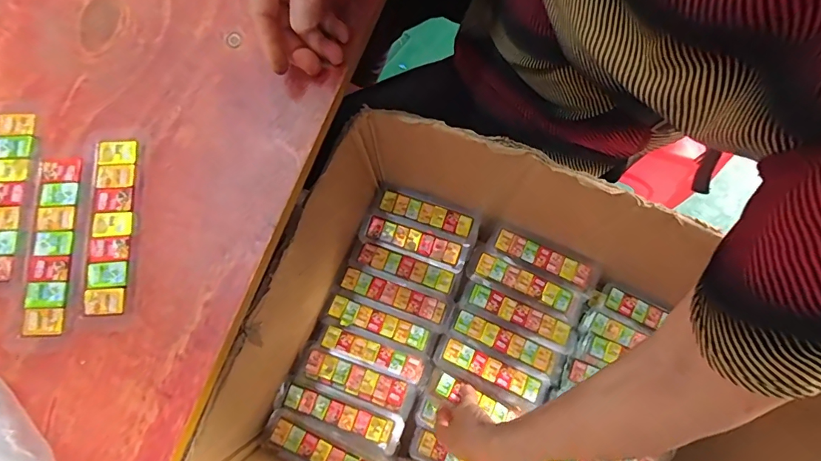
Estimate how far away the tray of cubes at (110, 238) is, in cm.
28.7
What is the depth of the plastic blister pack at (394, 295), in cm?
53.6
